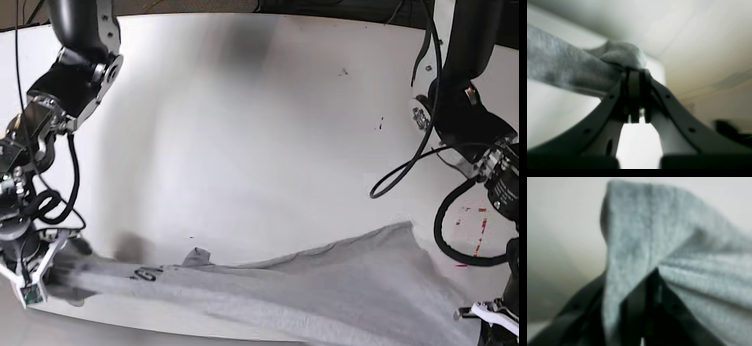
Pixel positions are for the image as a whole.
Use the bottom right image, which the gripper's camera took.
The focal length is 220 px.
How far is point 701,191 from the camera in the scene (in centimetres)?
46.8

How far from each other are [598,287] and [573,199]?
0.402 metres

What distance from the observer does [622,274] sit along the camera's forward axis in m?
0.098

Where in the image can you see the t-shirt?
(730, 290)

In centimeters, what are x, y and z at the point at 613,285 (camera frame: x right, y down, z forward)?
(-1.2, 1.1, 9.5)

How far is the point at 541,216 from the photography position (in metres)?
0.473

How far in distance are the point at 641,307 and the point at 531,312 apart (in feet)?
2.111

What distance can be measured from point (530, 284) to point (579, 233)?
0.211 meters

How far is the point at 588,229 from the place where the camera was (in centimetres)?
49.8

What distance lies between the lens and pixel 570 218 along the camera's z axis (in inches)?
18.90

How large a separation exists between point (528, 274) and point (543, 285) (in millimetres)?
47

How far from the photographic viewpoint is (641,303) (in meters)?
0.094

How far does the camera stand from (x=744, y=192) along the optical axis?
476mm

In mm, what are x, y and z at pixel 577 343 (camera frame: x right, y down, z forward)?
(-21, 28, 72)

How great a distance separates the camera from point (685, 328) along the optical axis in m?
0.075
